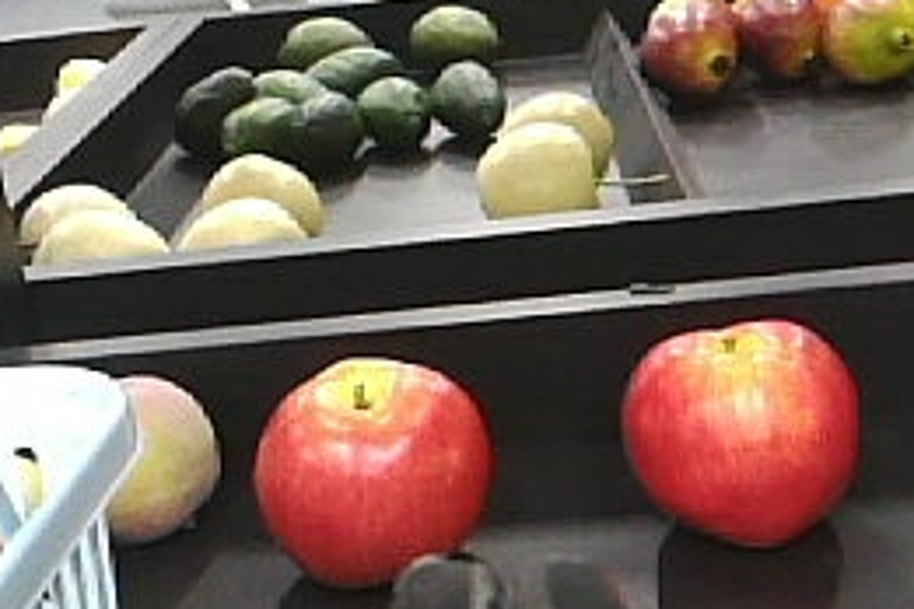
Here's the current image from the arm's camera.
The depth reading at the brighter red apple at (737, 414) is 0.68m.
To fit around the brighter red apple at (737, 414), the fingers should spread 0.09m.
